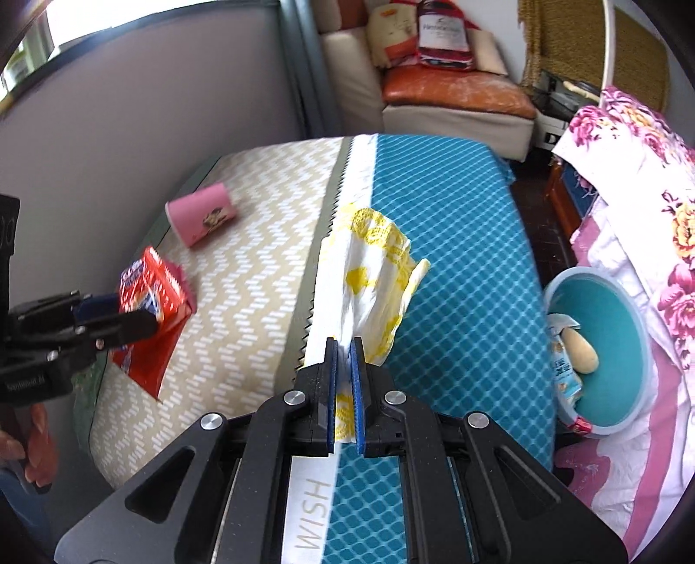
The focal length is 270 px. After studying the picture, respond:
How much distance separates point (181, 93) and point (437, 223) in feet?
1.901

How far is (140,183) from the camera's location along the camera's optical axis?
0.361 metres

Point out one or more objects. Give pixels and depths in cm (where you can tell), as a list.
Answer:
- grey wall (130, 152): 32.1 cm
- teal bin (608, 352)

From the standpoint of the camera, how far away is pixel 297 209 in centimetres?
33.6

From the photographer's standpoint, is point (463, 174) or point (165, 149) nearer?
point (463, 174)

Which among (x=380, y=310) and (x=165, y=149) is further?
(x=165, y=149)

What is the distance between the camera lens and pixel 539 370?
0.562 feet

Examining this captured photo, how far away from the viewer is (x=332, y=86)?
0.864 m

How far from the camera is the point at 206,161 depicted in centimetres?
51.4

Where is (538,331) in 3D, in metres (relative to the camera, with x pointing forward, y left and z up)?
(0.190, -0.176, -0.046)

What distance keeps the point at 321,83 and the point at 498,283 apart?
1.024m

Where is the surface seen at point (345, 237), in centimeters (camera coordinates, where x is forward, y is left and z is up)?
(13.1, -0.1, 2.1)

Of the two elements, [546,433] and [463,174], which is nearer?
[546,433]

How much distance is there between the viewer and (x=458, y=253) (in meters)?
0.253

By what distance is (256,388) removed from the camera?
20.9 centimetres

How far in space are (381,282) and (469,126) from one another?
3.676 ft

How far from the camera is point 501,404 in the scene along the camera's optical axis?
0.166 metres

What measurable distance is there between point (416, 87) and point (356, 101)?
0.257 meters
